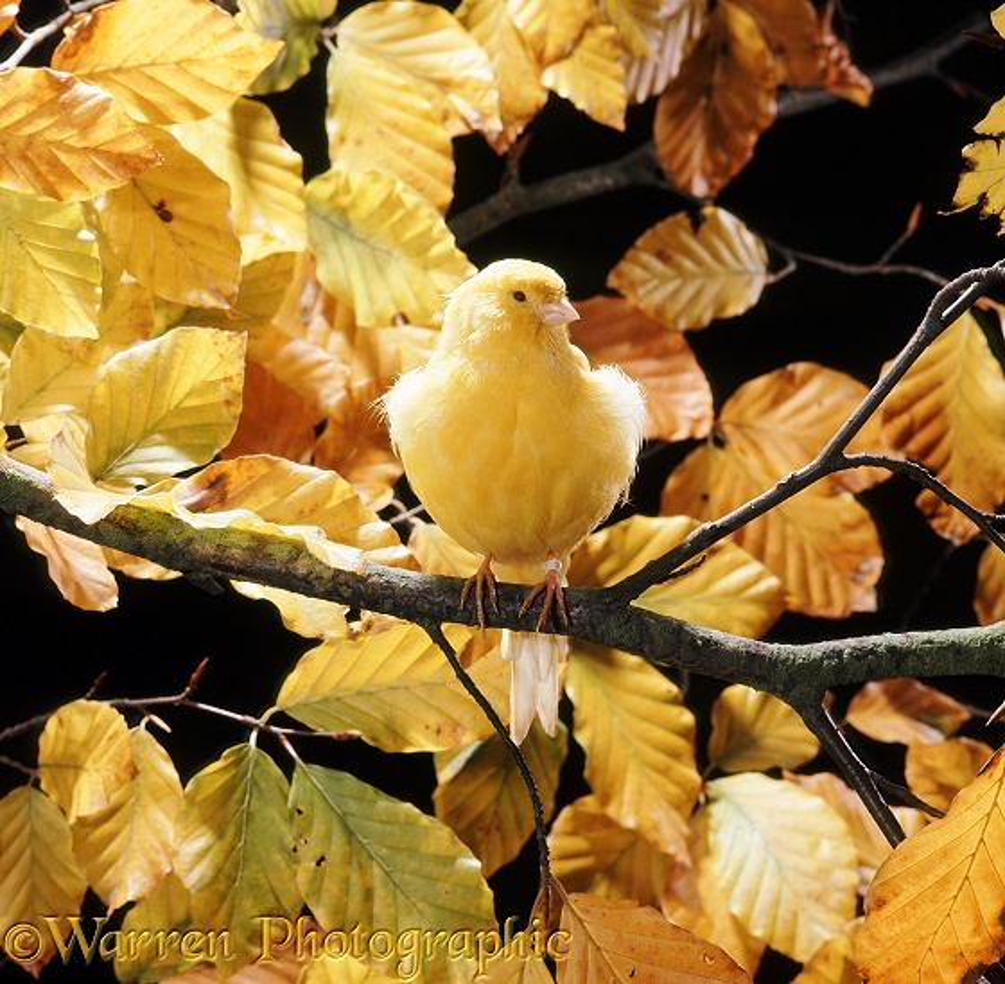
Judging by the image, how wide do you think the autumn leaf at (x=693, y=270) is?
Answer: 3.4 cm.
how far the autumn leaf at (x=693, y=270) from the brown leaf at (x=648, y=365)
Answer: 3.8 cm.
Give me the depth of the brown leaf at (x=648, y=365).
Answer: 53.3 cm.
